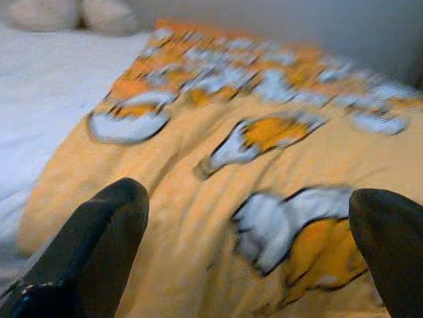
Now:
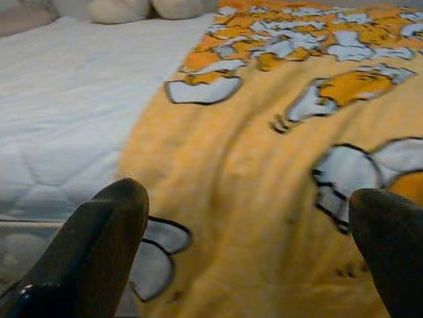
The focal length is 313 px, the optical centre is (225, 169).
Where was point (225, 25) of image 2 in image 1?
[158, 50]
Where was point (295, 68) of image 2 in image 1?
[223, 107]
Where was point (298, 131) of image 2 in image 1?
[221, 176]
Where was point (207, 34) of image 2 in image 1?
[139, 58]
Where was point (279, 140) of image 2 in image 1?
[202, 185]
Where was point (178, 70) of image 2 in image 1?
[105, 99]
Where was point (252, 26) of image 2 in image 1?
[185, 54]
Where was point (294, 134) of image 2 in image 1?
[216, 179]
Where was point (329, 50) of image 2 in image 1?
[256, 90]
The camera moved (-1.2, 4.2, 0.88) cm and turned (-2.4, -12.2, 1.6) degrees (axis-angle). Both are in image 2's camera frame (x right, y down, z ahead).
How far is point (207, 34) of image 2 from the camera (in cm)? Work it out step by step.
In image 1: (139, 58)
Lens distortion: small
Corrected for the turn = (139, 58) rotated by (2.4, 12.2, -1.6) degrees = (204, 49)
Shift in y = 49 − 34 = 15 px
Pixels from centre = 49 − 169 = -120 px
Depth = (focal length × move down − pixels from centre × move ahead) ÷ shift = (313 × 4.2 − (-120) × 0.88) ÷ 15 = (1314.6 − (-105.6)) ÷ 15 = 1420.2 ÷ 15 = 94.7 cm
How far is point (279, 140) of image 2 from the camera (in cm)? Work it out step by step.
In image 1: (202, 185)
Lens distortion: small
Corrected for the turn = (202, 185) rotated by (2.4, 12.2, -1.6) degrees = (269, 172)
Shift in y = 172 − 140 = 32 px
Pixels from centre = 172 − 169 = 3 px
Depth = (focal length × move down − pixels from centre × move ahead) ÷ shift = (313 × 4.2 − 3 × 0.88) ÷ 32 = (1314.6 − 2.64) ÷ 32 = 1311.96 ÷ 32 = 41.0 cm
